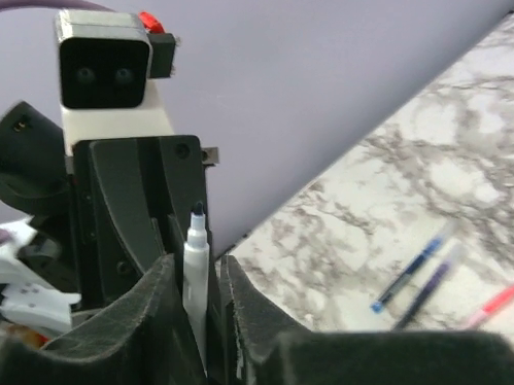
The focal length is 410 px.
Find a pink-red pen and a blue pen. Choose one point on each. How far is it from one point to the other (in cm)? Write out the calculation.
Pink-red pen: pixel (508, 292), depth ≈ 38.9 cm
Blue pen: pixel (437, 241), depth ≈ 47.8 cm
Offset across the image ≈ 4.9 cm
Depth offset = 47.8 − 38.9 = 8.9 cm
Distance = √(offset across the image² + depth offset²) = √(4.9² + 8.9²) = 10.2 cm
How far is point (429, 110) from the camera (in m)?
0.638
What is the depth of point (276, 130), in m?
0.706
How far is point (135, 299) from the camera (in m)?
0.104
